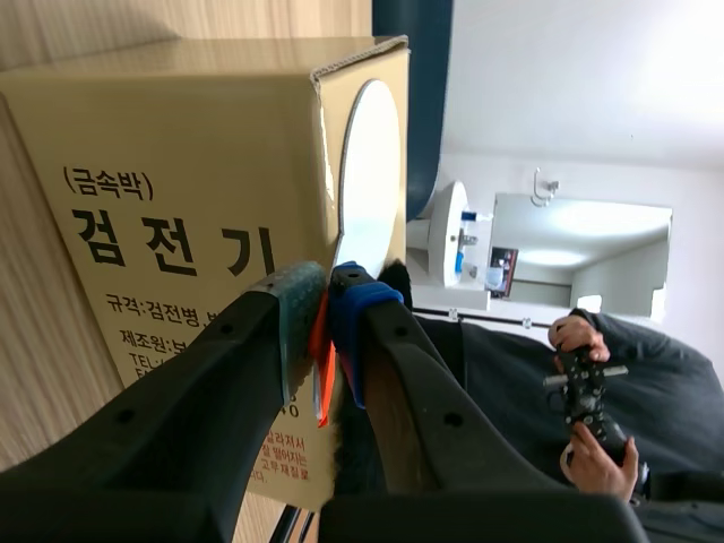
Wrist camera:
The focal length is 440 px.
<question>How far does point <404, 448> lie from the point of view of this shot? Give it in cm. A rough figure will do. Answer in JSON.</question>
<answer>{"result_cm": 7}</answer>
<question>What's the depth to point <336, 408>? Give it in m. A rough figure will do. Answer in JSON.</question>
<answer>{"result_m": 0.15}</answer>
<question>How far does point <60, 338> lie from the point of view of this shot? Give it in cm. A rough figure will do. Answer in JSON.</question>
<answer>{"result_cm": 16}</answer>
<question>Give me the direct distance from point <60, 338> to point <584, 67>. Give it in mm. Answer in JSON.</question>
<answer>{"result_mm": 1908}</answer>
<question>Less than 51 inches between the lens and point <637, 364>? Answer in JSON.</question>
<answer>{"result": true}</answer>
